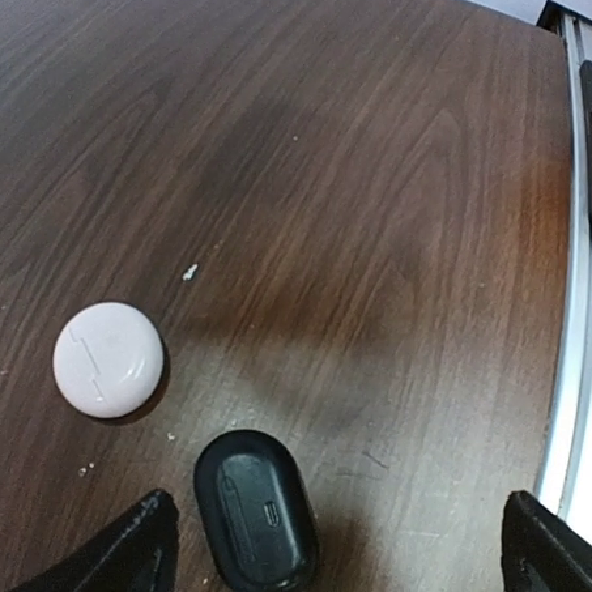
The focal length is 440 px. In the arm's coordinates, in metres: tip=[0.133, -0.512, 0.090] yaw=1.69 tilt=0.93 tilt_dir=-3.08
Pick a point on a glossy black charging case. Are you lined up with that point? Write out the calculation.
Glossy black charging case: at (259, 523)
Spot straight below the gripper: (325, 518)
Offset right in the image ≈ -0.025 m
Offset up in the image ≈ -0.003 m
Image right, in the arm's axes = (cos(yaw), sin(yaw)) = (cos(1.69), sin(1.69)) = (-0.119, 0.993)
Image up, in the arm's axes = (-sin(yaw), cos(yaw)) = (-0.993, -0.119)
Move = offset right × image right + offset up × image up = -0.025 × (-0.119, 0.993) + (-0.003) × (-0.993, -0.119) = (0.006, -0.024) m
New position = tip + move = (0.133, -0.512) + (0.006, -0.024) = (0.139, -0.536) m
Length of the move = √(0.006² + (-0.024)²) = 0.025 m
Lined up (within 0.02 m)? 0.025 ≥ 0.02, so no
